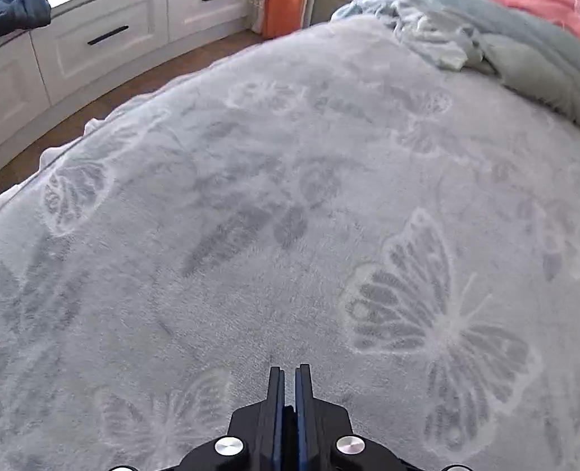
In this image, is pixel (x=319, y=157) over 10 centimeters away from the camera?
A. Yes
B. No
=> A
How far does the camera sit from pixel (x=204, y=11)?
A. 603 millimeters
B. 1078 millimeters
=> B
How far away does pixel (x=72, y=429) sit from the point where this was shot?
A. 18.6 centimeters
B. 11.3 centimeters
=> B
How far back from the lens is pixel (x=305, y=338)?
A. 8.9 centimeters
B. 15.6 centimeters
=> B
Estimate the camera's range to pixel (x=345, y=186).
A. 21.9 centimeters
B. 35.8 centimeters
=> A
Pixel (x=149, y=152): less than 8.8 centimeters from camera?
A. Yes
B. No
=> B
